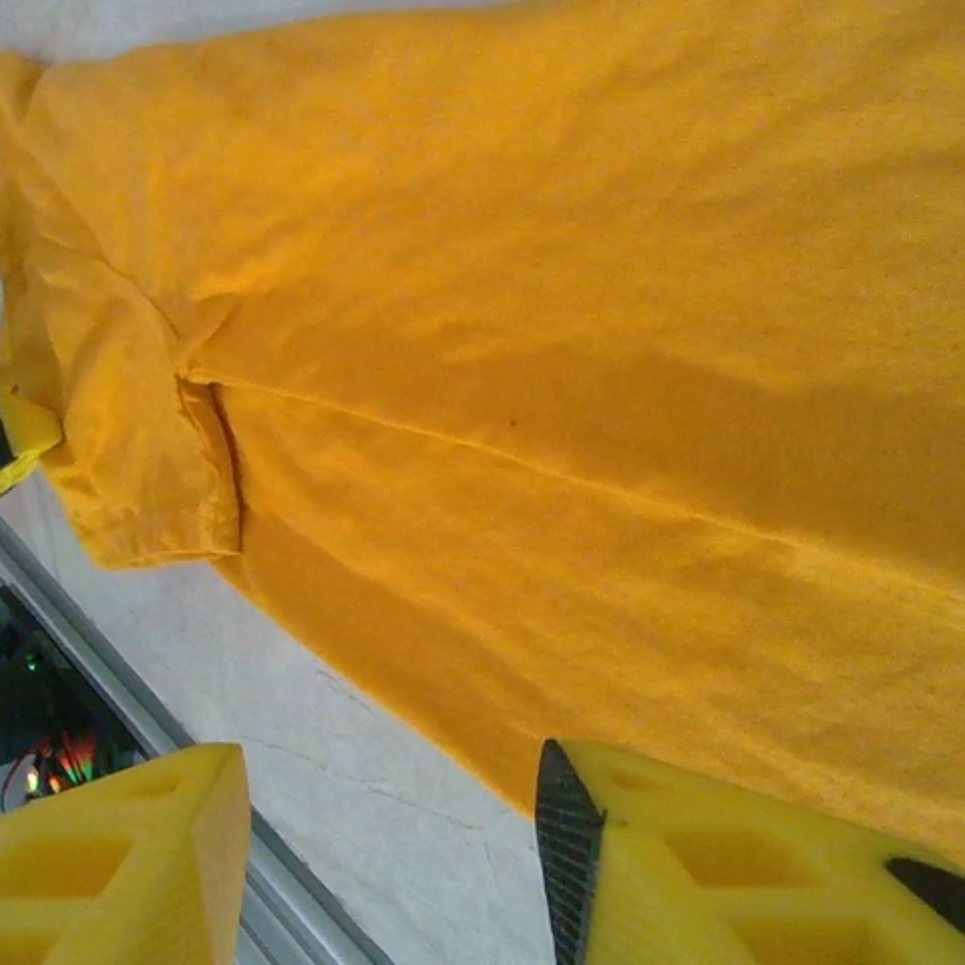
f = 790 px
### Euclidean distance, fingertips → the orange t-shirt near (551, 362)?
13.2 cm

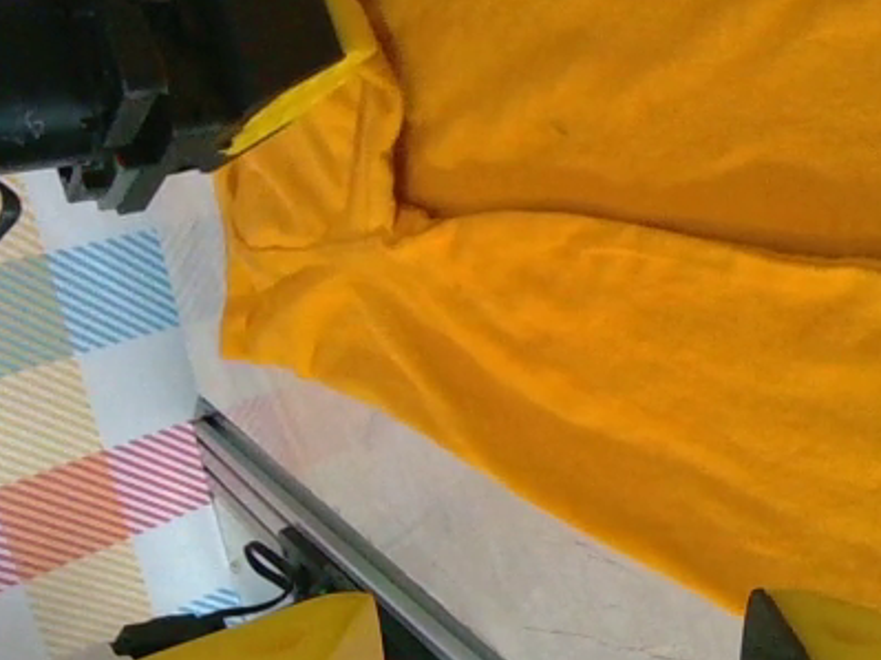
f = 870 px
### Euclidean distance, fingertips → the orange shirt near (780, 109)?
13.3 cm

